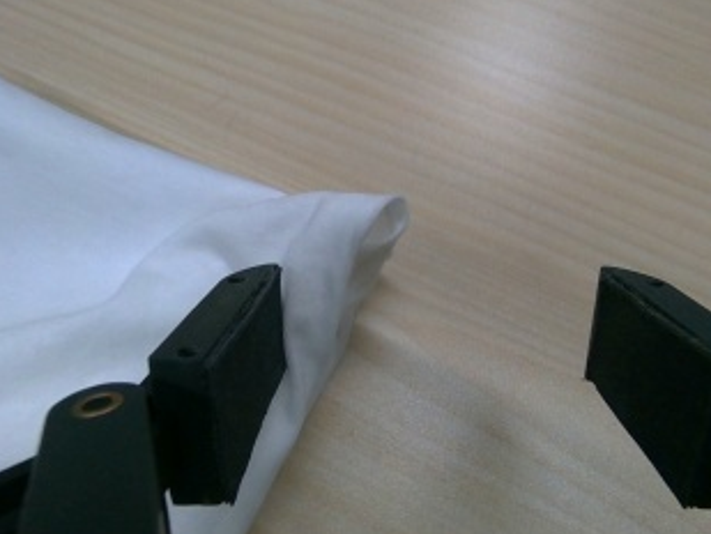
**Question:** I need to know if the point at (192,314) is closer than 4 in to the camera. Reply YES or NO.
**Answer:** YES.

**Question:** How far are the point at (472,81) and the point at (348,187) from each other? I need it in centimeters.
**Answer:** 7.3 cm.

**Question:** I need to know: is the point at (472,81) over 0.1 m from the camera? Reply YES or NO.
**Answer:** YES.

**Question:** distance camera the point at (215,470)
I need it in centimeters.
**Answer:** 6.9 cm.

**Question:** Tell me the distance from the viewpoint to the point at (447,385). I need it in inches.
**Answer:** 5.5 in.

